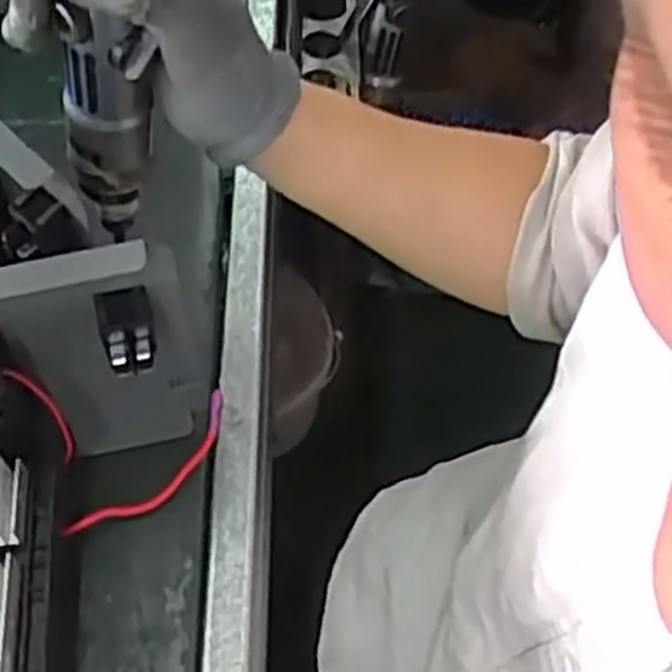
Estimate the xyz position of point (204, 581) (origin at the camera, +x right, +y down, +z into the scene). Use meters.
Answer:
(-0.063, 0.118, 0.474)

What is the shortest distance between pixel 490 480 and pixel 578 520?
10.06 inches

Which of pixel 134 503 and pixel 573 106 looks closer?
pixel 134 503

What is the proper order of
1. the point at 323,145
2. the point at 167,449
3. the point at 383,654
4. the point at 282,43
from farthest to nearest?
the point at 282,43, the point at 383,654, the point at 167,449, the point at 323,145

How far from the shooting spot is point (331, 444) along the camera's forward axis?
4.827 feet

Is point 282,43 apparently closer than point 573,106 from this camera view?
Yes

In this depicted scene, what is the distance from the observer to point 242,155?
43.7cm

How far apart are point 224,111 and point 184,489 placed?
0.631ft

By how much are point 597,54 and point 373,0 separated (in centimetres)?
56.8

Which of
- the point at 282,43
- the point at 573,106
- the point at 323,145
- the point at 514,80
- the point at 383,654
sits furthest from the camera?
the point at 514,80

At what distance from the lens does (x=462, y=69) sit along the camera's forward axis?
132.8 centimetres

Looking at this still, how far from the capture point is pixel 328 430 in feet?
4.818

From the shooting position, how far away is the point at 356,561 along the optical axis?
2.116ft

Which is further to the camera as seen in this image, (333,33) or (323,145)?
(333,33)

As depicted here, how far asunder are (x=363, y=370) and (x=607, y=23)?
0.582 meters

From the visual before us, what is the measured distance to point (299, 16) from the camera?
0.732m

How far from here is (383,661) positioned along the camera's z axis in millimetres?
602

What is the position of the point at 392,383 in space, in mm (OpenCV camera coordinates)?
(84, 71, 1481)

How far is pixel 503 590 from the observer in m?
0.440

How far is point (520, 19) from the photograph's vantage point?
1344mm

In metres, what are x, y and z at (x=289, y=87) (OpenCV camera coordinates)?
(-0.020, -0.109, 0.427)

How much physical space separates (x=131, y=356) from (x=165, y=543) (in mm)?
113

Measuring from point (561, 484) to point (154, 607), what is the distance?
197 mm
